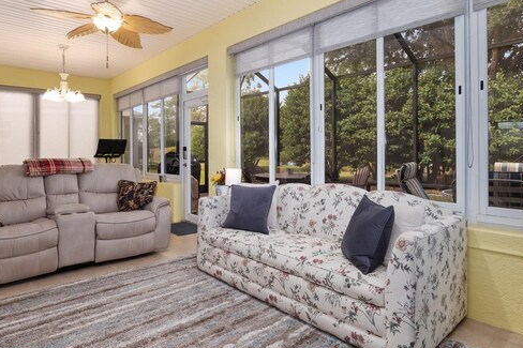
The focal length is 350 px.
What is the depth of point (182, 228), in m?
5.148
